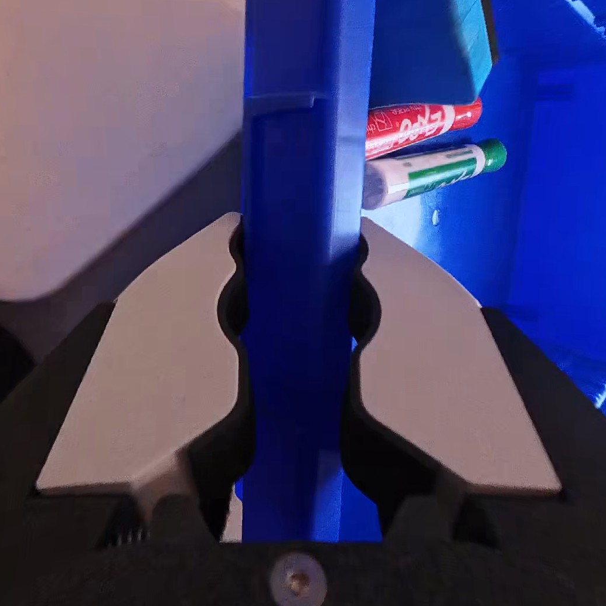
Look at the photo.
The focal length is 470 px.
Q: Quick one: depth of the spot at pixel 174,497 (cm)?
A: 6.4cm.
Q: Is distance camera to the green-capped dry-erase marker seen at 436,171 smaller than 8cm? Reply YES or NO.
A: NO.
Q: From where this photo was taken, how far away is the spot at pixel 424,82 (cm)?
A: 14.1cm.
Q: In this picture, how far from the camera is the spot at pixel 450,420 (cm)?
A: 7.4cm.
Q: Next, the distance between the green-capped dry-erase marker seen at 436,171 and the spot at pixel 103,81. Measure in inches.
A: 5.0in.
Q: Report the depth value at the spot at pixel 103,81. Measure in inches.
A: 6.1in.
